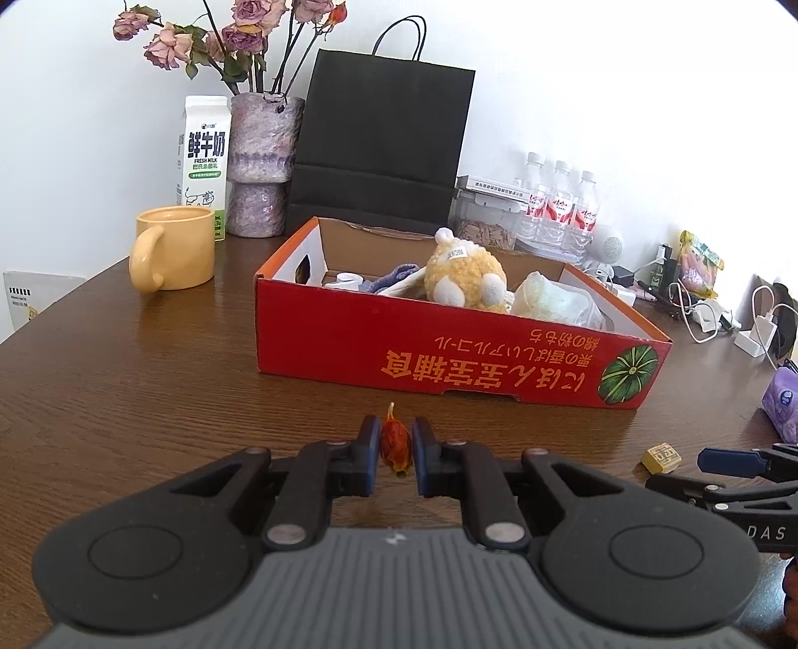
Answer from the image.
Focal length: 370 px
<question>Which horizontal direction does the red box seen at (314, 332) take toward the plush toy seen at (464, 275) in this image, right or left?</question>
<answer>right</answer>
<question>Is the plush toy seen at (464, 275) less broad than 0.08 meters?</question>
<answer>yes</answer>
